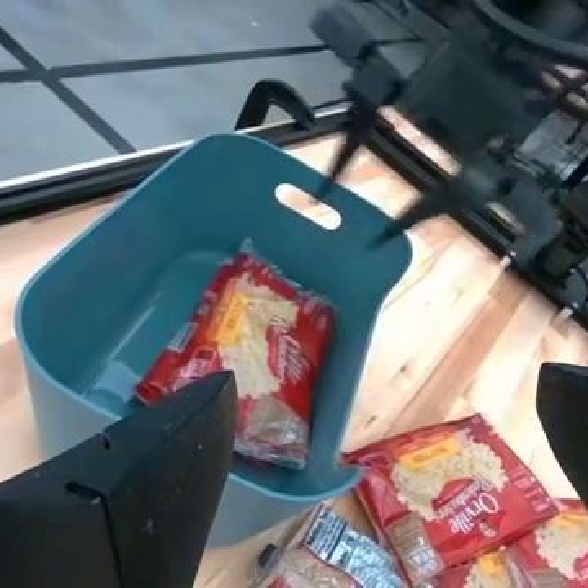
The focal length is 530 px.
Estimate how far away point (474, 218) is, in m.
0.793
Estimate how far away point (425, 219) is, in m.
0.357
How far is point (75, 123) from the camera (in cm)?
220.1
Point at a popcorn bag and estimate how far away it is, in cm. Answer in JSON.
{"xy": [454, 497], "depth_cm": 39.9}
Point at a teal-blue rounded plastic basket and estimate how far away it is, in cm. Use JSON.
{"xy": [110, 299], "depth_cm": 36.9}
